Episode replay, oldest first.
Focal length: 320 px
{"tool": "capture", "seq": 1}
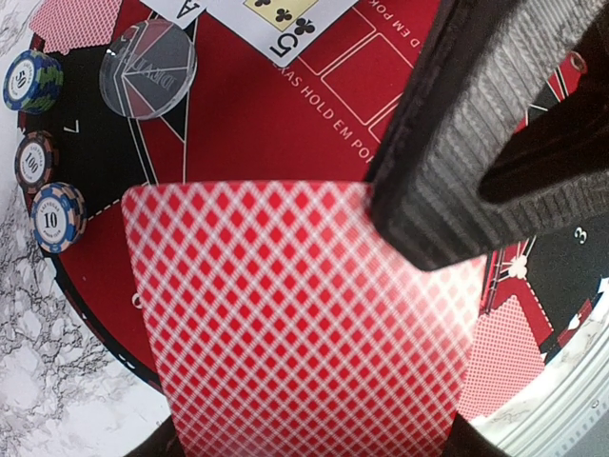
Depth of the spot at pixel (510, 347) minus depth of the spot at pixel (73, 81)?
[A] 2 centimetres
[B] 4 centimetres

[B]

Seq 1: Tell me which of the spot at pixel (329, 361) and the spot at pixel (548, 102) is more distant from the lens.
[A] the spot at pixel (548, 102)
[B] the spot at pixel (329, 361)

[A]

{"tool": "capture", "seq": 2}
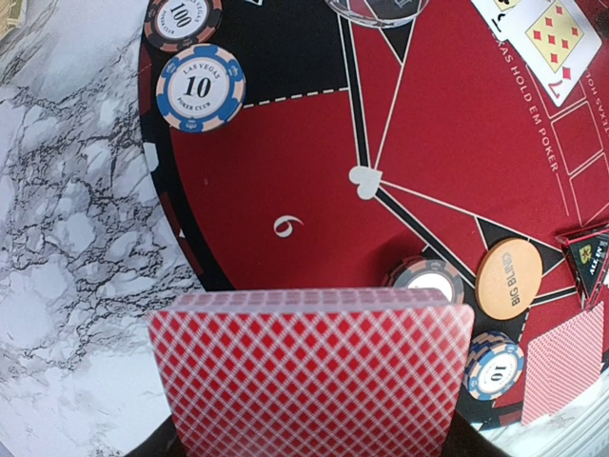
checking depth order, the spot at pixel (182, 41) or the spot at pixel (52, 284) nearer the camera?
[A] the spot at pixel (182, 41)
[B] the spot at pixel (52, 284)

[A]

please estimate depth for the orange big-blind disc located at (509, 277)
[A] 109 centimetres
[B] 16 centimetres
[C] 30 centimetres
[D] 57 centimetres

[B]

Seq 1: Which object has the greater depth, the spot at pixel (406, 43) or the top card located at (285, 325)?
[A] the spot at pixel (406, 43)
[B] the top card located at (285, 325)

[A]

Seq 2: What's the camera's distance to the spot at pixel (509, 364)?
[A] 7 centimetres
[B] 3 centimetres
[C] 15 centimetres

[C]

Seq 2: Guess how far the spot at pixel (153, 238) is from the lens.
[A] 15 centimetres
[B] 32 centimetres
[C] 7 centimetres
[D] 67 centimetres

[A]

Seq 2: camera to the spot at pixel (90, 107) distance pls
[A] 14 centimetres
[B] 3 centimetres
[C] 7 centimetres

[A]

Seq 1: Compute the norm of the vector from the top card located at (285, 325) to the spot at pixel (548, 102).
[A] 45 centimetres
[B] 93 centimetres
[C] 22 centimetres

[C]

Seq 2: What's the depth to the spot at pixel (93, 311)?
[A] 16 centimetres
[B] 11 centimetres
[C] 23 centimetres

[A]

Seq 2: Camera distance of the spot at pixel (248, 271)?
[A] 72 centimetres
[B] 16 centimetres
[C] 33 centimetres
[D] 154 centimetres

[B]

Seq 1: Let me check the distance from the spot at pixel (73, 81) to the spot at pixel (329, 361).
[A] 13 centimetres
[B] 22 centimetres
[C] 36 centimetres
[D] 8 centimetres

[B]

